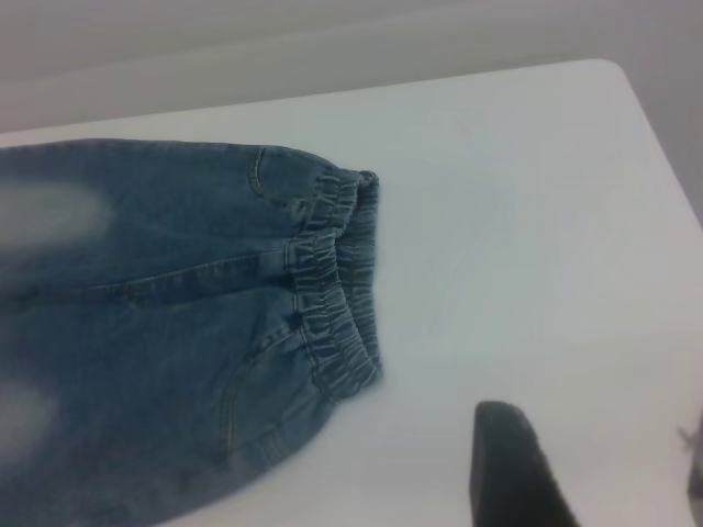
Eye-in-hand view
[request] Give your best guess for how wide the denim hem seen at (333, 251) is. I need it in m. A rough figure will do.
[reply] 0.06 m.
